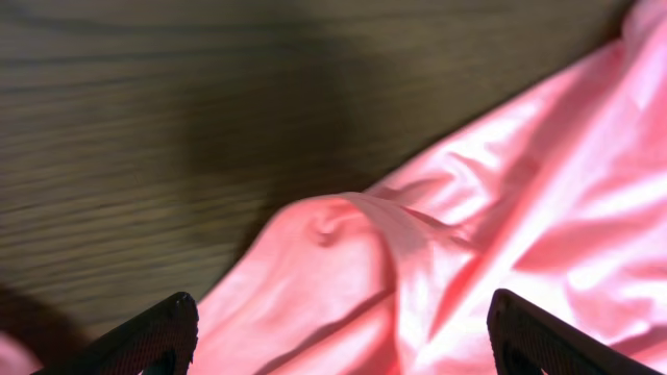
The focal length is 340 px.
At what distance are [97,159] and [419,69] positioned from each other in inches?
6.99

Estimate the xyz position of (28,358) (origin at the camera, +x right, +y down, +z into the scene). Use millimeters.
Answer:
(-143, 80, 157)

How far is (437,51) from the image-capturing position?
0.637ft

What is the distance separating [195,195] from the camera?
17.3cm

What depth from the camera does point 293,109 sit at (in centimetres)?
18.2

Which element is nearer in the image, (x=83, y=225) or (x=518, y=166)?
(x=83, y=225)

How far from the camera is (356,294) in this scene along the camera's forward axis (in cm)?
17.5

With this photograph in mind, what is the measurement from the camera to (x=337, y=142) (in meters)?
0.184

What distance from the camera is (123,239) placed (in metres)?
0.168

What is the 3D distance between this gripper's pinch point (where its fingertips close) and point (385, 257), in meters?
0.085

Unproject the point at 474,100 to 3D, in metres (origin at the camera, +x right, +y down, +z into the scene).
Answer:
(0.080, -0.051, 0.195)

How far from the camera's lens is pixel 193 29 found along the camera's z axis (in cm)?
17.9

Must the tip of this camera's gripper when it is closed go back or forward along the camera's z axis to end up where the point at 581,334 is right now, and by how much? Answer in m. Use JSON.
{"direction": "back", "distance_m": 0.029}

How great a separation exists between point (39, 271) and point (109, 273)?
0.032 m

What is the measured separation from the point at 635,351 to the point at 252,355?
210mm

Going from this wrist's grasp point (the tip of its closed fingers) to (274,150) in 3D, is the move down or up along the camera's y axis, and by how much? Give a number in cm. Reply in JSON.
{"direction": "up", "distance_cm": 5.4}

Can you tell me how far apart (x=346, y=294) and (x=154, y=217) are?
0.345 ft

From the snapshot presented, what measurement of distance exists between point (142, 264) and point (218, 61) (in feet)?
0.364

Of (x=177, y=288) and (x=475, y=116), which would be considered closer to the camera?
(x=177, y=288)

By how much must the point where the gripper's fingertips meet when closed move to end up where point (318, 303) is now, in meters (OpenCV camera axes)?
(-0.008, 0.026, 0.079)

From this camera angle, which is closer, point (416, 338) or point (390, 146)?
point (416, 338)

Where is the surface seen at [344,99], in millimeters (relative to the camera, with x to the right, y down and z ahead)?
(5, -49, 186)

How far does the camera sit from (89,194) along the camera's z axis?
167 millimetres

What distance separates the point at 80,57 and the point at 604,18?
0.994 feet

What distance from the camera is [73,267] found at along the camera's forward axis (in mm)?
164
